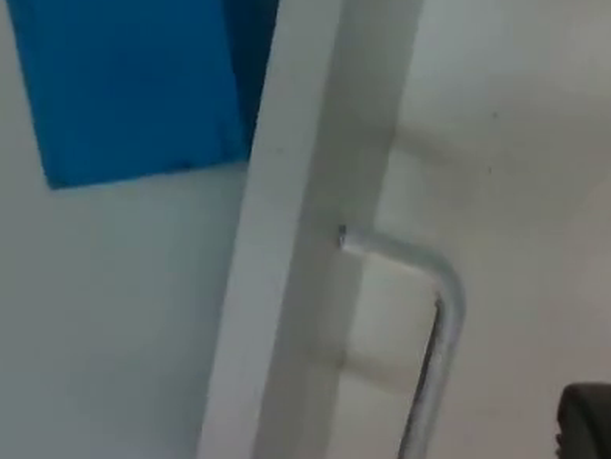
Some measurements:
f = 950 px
**Question:** Check which of the blue block at <139, 50> and the handle at <425, 386> is farther from the camera.
1. the handle
2. the blue block
**Answer:** 1. the handle

**Question:** The surface at <108, 430> or the surface at <302, 97>: which one is nearer the camera?
1. the surface at <108, 430>
2. the surface at <302, 97>
**Answer:** 2. the surface at <302, 97>

**Question:** How far is the surface at <233, 28> from me, looking through this camera?
1. 189 millimeters
2. 107 millimeters
3. 61 millimeters
4. 333 millimeters
**Answer:** 1. 189 millimeters

**Question:** closer to camera: the surface at <412, 157> or the surface at <174, 61>?
1. the surface at <412, 157>
2. the surface at <174, 61>
**Answer:** 2. the surface at <174, 61>

**Question:** Does the surface at <401, 302> sit beyond the 400 millimeters mark from the camera?
1. No
2. Yes
**Answer:** 1. No

**Question:** From this vantage point, how far off is the surface at <335, 386>?
1. 254 millimeters
2. 438 millimeters
3. 147 millimeters
4. 754 millimeters
**Answer:** 1. 254 millimeters

